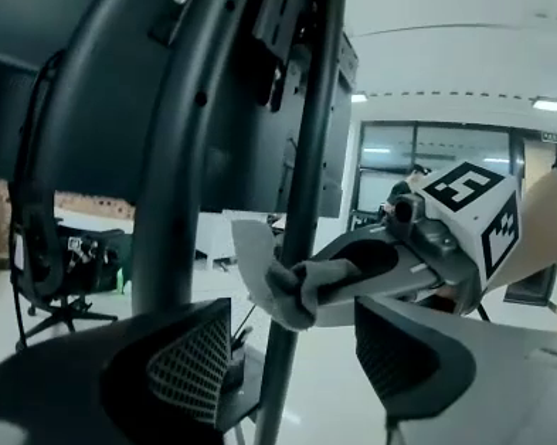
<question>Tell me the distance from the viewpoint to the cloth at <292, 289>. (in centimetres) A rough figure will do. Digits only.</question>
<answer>13</answer>
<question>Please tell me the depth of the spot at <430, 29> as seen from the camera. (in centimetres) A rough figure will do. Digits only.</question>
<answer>115</answer>
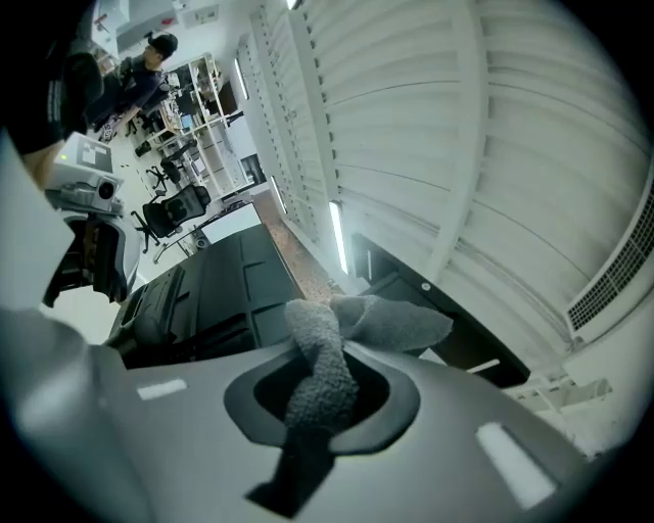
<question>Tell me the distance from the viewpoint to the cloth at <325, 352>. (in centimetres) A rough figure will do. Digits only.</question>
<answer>8</answer>
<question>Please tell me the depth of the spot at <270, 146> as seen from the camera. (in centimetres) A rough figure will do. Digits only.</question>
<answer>372</answer>
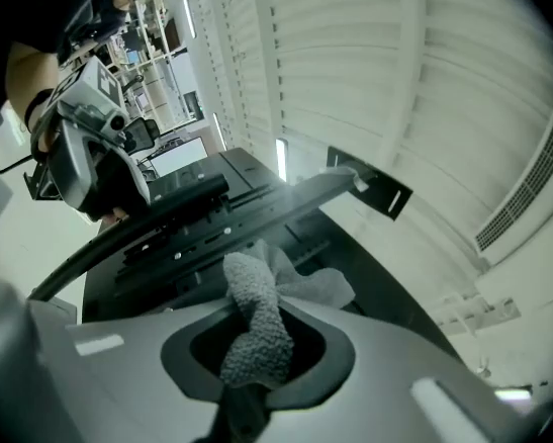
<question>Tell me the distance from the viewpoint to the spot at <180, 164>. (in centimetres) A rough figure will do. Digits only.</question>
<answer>215</answer>
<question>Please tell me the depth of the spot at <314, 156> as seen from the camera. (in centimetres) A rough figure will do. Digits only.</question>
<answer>202</answer>
